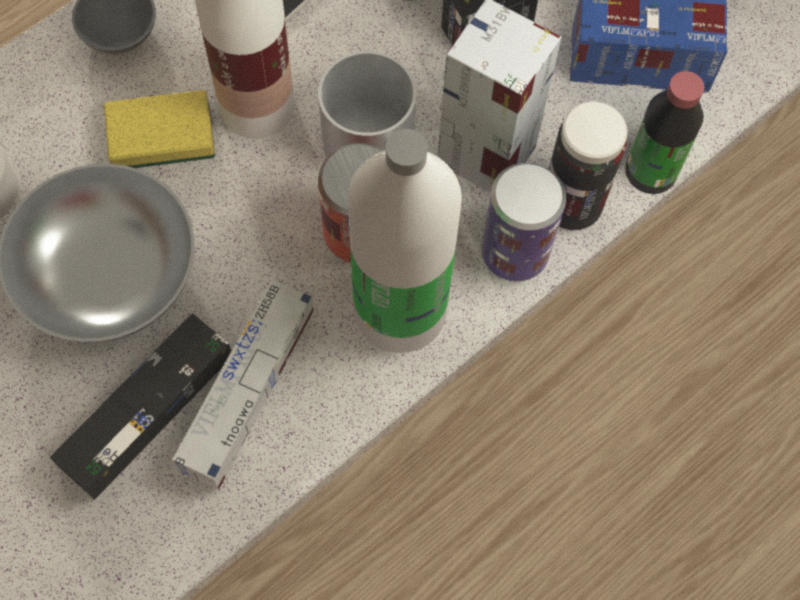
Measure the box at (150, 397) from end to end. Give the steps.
Actual size ≈ 17.8 cm
Edge pixels: (72, 478), (215, 332)
Size in the image = √((215 - 72)² + (478 - 332)²) = 204 px
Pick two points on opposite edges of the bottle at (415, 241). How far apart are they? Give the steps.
Actual size ≈ 8.3 cm
Edge pixels: (350, 241), (455, 241)
Size in the image = 455 - 350 = 105 px
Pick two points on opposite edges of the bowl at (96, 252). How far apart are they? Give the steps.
Actual size ≈ 17.2 cm
Edge pixels: (96, 164), (96, 342)
Size in the image = 342 - 164 = 178 px
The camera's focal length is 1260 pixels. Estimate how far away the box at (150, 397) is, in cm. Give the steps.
Distance = focal length × actual size / size in the image = 1260 × 17.8 / 204 = 109.9 cm
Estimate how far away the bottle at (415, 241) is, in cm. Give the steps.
Distance = focal length × actual size / size in the image = 1260 × 8.3 / 105 = 99.6 cm
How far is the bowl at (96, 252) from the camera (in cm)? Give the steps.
Distance = focal length × actual size / size in the image = 1260 × 17.2 / 178 = 121.8 cm
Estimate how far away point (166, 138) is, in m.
1.224
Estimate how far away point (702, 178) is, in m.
2.278
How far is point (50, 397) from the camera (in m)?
1.149
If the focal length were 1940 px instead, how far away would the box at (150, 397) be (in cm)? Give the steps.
Distance = focal length × actual size / size in the image = 1940 × 17.8 / 204 = 169.3 cm
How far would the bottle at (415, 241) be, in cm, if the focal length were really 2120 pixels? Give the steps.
Distance = focal length × actual size / size in the image = 2120 × 8.3 / 105 = 167.6 cm
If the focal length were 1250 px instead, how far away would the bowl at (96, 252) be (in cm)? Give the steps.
Distance = focal length × actual size / size in the image = 1250 × 17.2 / 178 = 120.8 cm
